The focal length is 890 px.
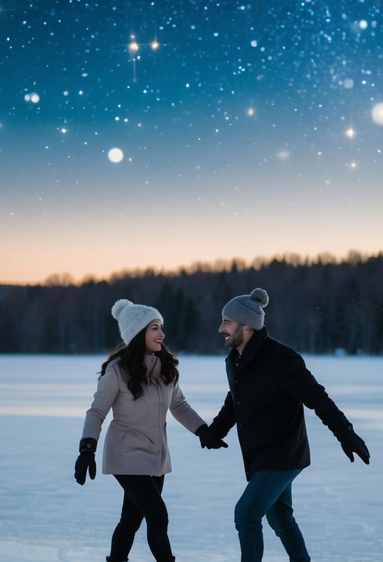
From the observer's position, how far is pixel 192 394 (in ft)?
58.0

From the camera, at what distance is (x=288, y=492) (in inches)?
153

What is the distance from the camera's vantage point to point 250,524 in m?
3.67

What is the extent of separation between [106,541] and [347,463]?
392 cm

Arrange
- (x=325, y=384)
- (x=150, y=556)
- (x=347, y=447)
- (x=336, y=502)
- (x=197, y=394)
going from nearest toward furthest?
(x=347, y=447), (x=150, y=556), (x=336, y=502), (x=197, y=394), (x=325, y=384)

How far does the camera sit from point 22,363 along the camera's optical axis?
47.6 m

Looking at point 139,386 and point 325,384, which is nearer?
point 139,386

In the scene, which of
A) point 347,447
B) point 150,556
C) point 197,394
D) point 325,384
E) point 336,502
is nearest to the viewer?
point 347,447

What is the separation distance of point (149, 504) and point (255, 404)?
620 millimetres

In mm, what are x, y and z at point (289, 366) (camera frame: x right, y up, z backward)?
(402, -350, -3658)

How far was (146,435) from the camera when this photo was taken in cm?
382

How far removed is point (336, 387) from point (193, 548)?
16824mm

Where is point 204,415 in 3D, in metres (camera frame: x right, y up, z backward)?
(0.19, -1.91, -12.64)

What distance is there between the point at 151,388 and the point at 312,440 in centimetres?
687

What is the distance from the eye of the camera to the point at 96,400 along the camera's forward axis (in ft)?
12.5

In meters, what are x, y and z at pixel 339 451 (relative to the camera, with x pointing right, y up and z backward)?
(1.58, -1.82, -9.56)

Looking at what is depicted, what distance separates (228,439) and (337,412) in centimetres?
788

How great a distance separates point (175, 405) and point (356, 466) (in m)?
4.79

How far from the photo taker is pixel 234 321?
12.3ft

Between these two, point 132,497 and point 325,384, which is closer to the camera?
point 132,497

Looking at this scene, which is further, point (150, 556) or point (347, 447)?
point (150, 556)

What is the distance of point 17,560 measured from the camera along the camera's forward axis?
4766 mm

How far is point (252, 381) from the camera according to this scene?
146 inches
